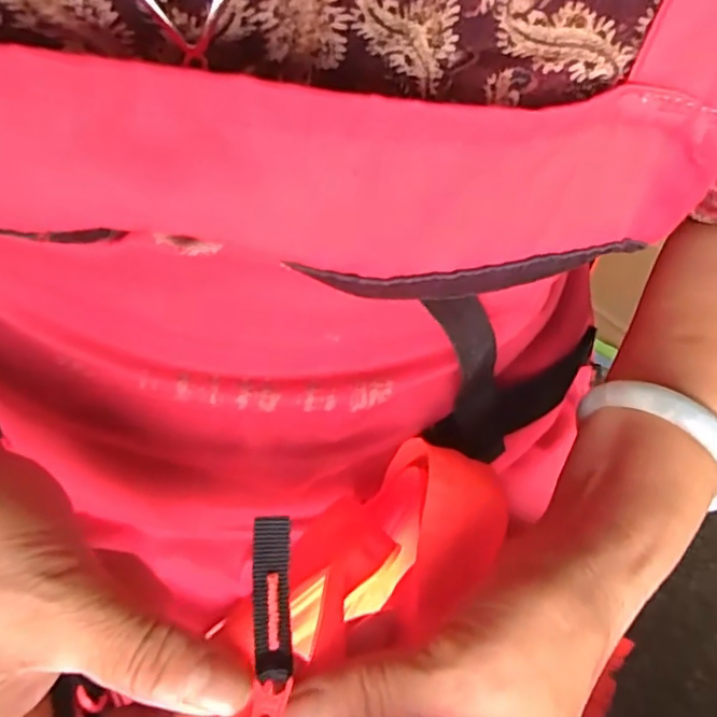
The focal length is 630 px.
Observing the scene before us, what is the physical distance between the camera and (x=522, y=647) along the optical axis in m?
0.17

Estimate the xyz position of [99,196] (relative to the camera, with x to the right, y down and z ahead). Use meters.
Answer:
(-0.057, -0.036, 0.148)

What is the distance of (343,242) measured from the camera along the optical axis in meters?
0.16

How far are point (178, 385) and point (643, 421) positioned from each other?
0.18m

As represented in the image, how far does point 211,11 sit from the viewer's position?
0.500ft

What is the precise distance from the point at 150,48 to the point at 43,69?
3.5cm

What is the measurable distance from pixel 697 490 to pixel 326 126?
7.20 inches

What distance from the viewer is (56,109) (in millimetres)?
136

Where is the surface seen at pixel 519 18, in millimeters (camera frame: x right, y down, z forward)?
(38, -80, 151)

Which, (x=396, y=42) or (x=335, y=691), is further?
(x=335, y=691)

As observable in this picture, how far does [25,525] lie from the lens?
0.18 meters

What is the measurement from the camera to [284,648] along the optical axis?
187 mm

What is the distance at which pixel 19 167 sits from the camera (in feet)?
0.48

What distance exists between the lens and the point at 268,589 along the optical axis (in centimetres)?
19.3

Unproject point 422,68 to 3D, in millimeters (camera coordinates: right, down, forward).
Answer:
(16, -69, 153)

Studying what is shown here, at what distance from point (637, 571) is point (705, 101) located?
0.14 meters

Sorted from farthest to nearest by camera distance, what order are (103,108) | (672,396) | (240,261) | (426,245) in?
(672,396) → (240,261) → (426,245) → (103,108)

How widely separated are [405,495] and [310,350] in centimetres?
10.4

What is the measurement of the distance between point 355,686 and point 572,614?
0.07m

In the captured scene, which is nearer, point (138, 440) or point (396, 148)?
point (396, 148)

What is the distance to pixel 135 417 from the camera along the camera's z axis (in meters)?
0.25

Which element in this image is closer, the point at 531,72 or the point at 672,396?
the point at 531,72

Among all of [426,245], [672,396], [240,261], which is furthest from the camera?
[672,396]
